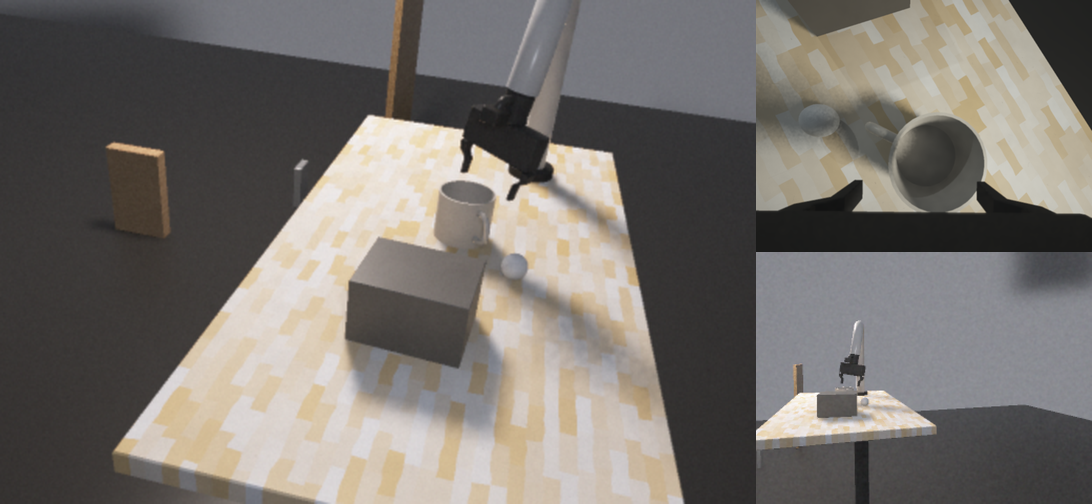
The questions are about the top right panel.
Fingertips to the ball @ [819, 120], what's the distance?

Approximately 133 mm.

